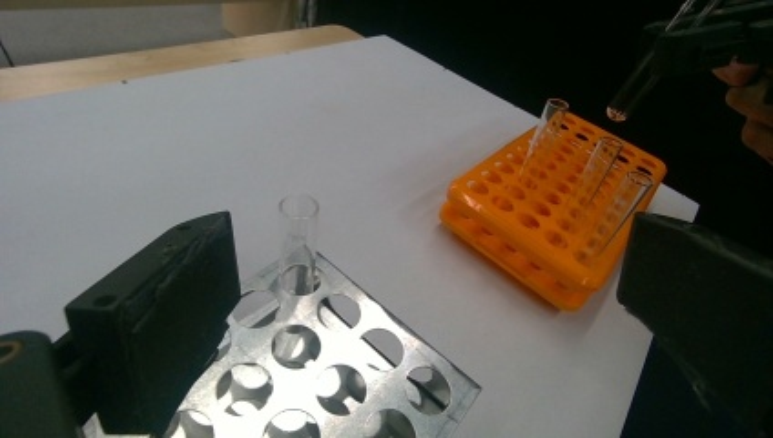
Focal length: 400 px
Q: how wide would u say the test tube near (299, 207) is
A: 0.5 inches
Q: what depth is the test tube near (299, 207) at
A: 6.0 inches
